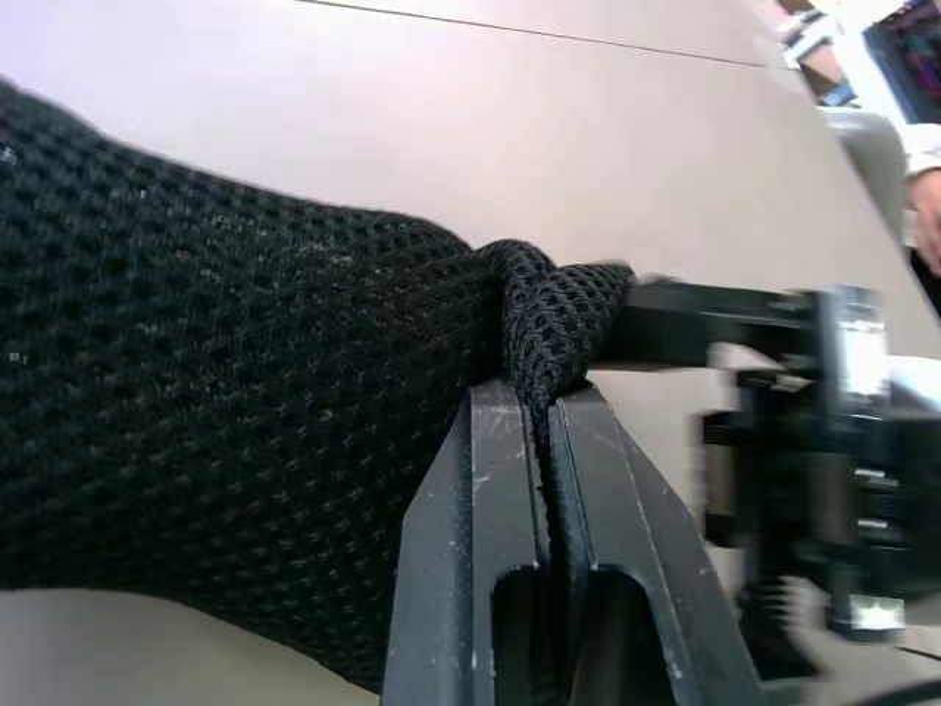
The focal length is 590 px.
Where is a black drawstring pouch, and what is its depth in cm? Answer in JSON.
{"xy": [250, 440], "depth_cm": 7.6}
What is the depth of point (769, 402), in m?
0.124
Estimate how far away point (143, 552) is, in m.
0.074
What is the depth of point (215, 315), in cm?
8.2
